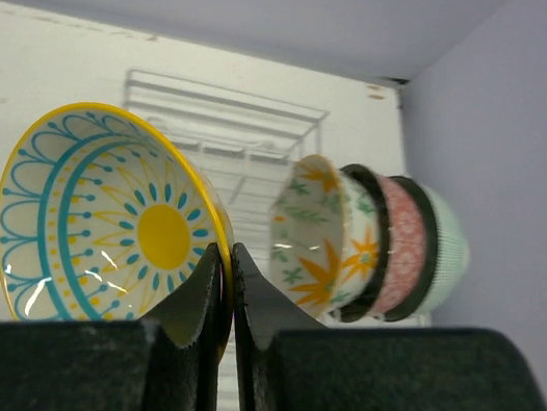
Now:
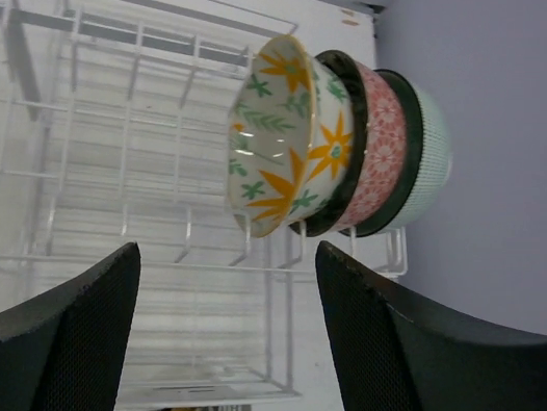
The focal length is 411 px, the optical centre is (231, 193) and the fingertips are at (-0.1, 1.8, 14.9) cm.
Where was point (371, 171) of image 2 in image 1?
[395, 274]
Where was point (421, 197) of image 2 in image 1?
[439, 292]
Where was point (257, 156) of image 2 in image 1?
[296, 245]
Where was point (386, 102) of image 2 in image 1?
[406, 215]
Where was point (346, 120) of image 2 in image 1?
[373, 231]
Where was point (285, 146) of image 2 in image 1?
[320, 237]
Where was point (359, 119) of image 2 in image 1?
[384, 228]
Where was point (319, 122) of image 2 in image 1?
[350, 237]
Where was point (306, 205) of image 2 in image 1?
[340, 300]
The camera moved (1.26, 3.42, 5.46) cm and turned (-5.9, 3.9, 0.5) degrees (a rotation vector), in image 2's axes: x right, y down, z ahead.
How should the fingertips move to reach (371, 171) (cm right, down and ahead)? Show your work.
In image 1: (395, 274)
Lens distortion: small
Without the rotation = (395, 274) rotated by (5.9, -3.9, -0.5) degrees = (362, 228)
Disparity in y = 228 - 171 = 57 px
Pixels from centre = 228 - 193 = 35 px
Depth = (focal length * move down - pixels from centre * move ahead) / disparity = (411 * 3.42 - 35 * 5.46) / 57 = (1405.62 - 191.1) / 57 = 1214.52 / 57 = 21.3 cm
Right of the camera = (x - centre x) * depth / focal length = (371 - 231) * 21.3 / 411 = 7.3 cm
Down from the camera = (y - centre y) * depth / focal length = (171 - 193) * 21.3 / 411 = -1.1 cm
From the fingertips = (right, down, depth) - fingertips = (7.3, -1.1, 21.3) - (-0.1, 1.8, 14.9) = (7.4, -2.9, 6.4) cm
Between the fingers? no
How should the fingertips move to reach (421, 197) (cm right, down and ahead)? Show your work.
In image 1: (439, 292)
Lens distortion: small
Without the rotation = (439, 292) rotated by (5.9, -3.9, -0.5) degrees = (402, 244)
Disparity in y = 244 - 197 = 47 px
Pixels from centre = 244 - 193 = 51 px
Depth = (focal length * move down - pixels from centre * move ahead) / disparity = (411 * 3.42 - 51 * 5.46) / 47 = (1405.62 - 278.46) / 47 = 1127.16 / 47 = 24.0 cm
Right of the camera = (x - centre x) * depth / focal length = (421 - 231) * 24.0 / 411 = 11.1 cm
Down from the camera = (y - centre y) * depth / focal length = (197 - 193) * 24.0 / 411 = 0.2 cm
From the fingertips = (right, down, depth) - fingertips = (11.1, 0.2, 24.0) - (-0.1, 1.8, 14.9) = (11.2, -1.6, 9.1) cm
Between the fingers? no
